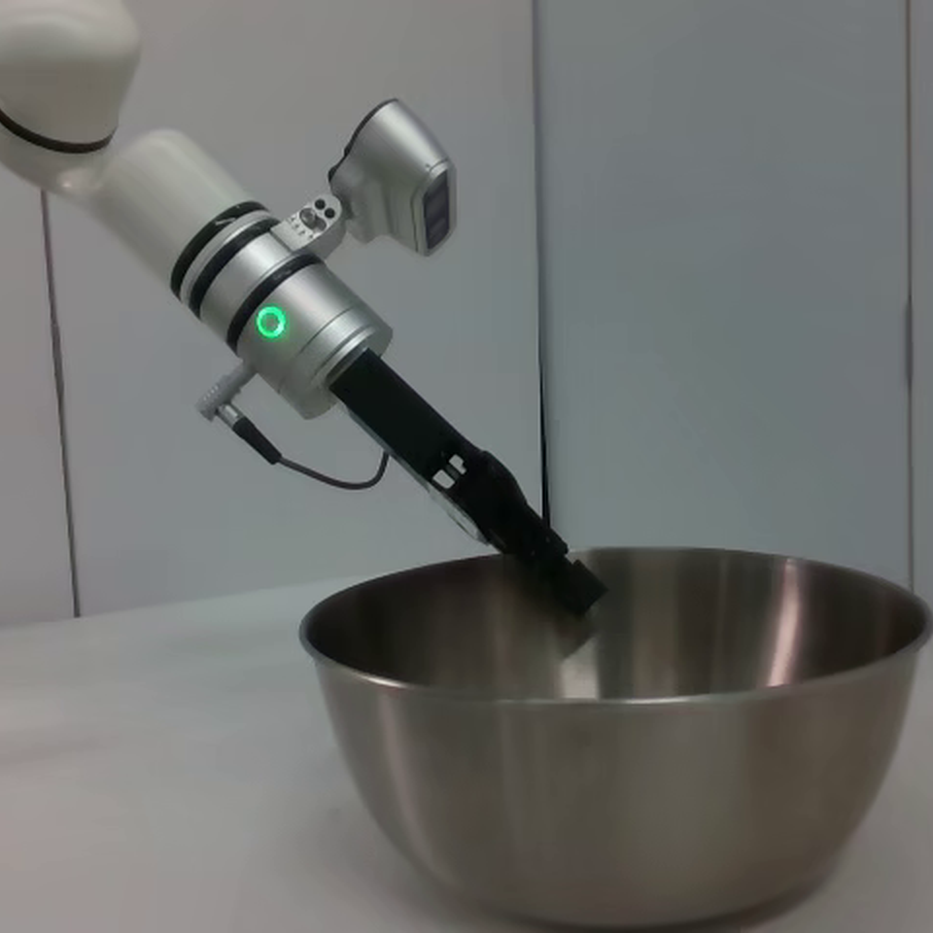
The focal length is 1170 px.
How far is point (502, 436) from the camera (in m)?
1.029
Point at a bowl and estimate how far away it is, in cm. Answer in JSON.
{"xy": [671, 757], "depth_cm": 33.0}
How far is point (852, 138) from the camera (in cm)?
73.0
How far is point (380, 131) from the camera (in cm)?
54.2
